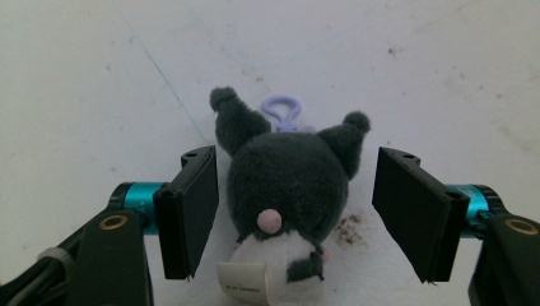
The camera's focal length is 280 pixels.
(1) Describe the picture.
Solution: A dark grey plush toy with a purple clip lies on a pale, marked surface between two black gripper jaws.
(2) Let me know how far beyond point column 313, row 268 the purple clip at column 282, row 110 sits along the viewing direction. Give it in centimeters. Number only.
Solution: 9.4
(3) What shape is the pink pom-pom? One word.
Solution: Round
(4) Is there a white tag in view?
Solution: Yes, there is a white tag in view.
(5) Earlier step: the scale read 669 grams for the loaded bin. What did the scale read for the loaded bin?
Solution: The scale read 669 grams.
